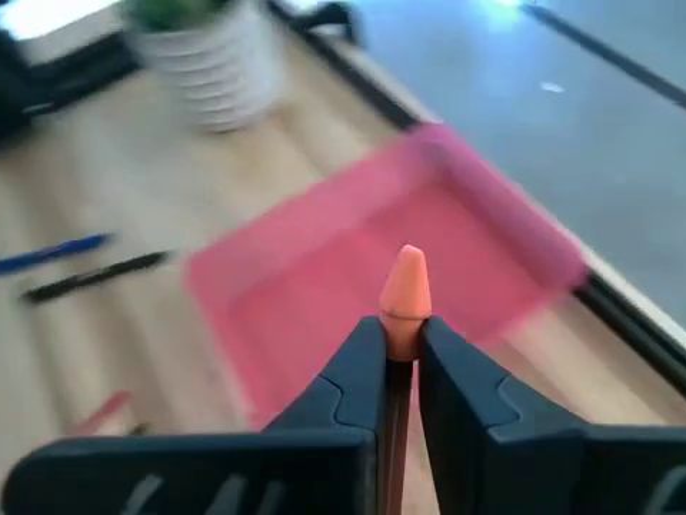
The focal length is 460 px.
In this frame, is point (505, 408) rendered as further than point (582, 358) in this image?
No

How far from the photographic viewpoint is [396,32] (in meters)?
1.996

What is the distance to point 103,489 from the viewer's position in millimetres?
37

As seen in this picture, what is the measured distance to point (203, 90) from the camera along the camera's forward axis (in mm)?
487

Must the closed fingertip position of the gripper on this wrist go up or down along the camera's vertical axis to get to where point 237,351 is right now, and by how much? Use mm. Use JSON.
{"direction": "down", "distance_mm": 62}

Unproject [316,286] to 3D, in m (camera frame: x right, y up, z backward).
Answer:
(-0.023, -0.027, -0.423)

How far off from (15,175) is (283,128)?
32.1 cm

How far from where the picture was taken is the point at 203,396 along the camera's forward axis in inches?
15.20

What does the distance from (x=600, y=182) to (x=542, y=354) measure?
131.5 cm

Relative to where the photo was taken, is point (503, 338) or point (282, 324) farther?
point (282, 324)

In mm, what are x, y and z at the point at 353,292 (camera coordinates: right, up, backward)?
(10, -31, -415)

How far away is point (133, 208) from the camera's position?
0.504 m

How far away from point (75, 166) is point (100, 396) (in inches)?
11.45

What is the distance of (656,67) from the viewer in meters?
1.669

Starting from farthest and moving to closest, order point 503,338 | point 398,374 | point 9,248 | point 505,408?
point 9,248 → point 503,338 → point 398,374 → point 505,408

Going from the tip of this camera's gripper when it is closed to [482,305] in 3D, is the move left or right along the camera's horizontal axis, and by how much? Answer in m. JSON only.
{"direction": "right", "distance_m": 0.105}

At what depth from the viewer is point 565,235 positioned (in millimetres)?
332

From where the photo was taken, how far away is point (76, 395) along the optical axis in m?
0.402

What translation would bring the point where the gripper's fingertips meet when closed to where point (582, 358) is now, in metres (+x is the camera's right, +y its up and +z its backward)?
(0.174, -0.061, -0.248)

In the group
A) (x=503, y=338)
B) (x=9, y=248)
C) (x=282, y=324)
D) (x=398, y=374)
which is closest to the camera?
(x=398, y=374)

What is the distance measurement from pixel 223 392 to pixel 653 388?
33.6 cm

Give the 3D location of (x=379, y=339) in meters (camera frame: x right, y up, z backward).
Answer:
(0.007, -0.016, -0.092)

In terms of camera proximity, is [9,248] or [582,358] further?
[9,248]

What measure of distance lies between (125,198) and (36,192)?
0.113 meters

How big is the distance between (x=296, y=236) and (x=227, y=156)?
0.166 meters

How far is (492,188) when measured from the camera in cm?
39.7

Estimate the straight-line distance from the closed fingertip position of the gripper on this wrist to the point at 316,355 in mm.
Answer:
292
